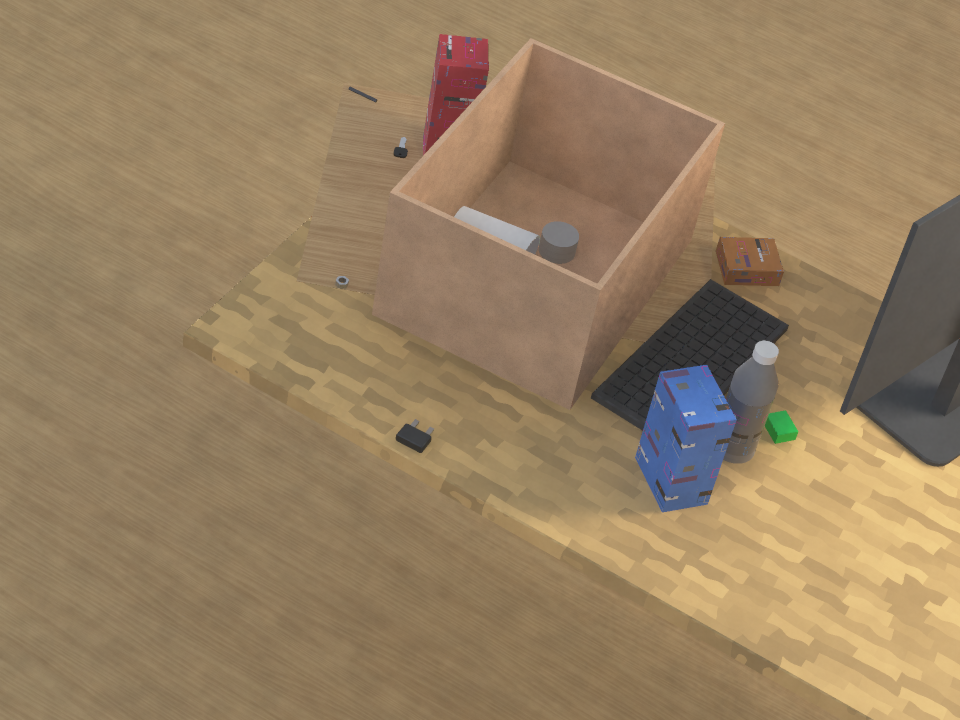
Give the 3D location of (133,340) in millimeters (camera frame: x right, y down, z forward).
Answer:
(-601, -34, 3651)

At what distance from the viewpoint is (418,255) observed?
8.891 feet

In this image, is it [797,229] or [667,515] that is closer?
[667,515]

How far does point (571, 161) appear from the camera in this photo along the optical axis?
3.02 m

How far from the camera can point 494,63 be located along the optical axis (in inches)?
170.67

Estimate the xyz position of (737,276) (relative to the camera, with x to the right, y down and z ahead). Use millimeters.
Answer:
(361, -117, 2952)

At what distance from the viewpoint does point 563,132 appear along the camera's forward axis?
299.5 centimetres

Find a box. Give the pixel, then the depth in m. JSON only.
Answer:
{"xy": [749, 261], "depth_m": 2.960}

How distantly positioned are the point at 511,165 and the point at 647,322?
34.9 cm

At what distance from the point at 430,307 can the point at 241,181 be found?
1.30 meters

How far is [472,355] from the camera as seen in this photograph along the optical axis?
2.78m

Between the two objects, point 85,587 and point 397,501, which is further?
point 397,501

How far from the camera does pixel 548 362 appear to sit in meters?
2.72

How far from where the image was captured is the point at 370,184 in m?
3.00

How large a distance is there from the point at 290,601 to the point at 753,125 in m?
1.58

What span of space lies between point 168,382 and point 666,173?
1065 millimetres

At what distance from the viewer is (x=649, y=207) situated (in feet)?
9.85

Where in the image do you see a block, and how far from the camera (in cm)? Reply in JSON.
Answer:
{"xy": [781, 427], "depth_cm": 275.9}

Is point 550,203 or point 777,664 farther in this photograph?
point 550,203
